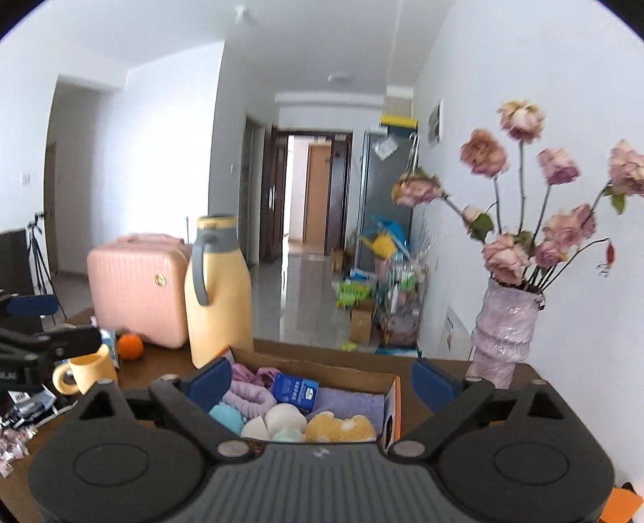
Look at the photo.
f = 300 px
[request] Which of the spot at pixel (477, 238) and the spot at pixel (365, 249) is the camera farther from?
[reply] the spot at pixel (365, 249)
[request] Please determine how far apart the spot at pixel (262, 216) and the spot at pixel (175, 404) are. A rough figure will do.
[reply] roughly 14 feet
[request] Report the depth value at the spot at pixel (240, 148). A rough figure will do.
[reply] roughly 10 feet
